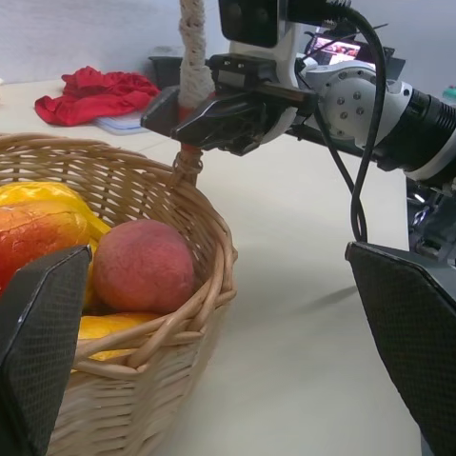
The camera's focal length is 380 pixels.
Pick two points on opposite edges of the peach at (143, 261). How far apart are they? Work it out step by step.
Actual size ≈ 5.4 cm
Edge pixels: (143, 220), (143, 310)
Size in pixels = 310 − 220 = 90 px
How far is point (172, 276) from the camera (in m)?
0.203
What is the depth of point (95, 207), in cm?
28.5
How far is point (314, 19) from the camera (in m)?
0.205
